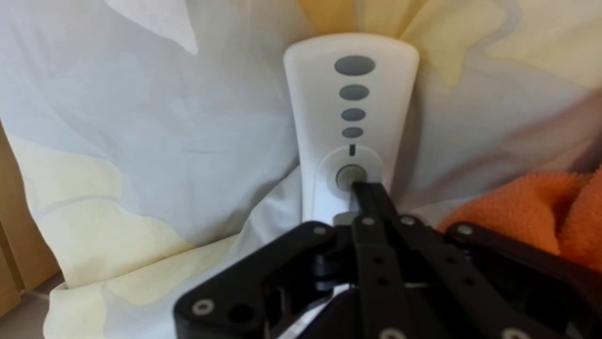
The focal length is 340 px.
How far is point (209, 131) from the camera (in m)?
0.183
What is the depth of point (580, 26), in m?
0.122
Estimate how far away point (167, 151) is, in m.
0.195
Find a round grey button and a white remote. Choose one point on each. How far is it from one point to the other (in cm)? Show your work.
Round grey button: pixel (348, 176), depth ≈ 16.3 cm
White remote: pixel (315, 108), depth ≈ 14.9 cm
Difference across the image ≈ 3.3 cm
Depth difference = 16.3 - 14.9 = 1.4 cm
Total distance = √(difference across the image² + depth difference²) = √(3.3² + 1.4²) = 3.6 cm
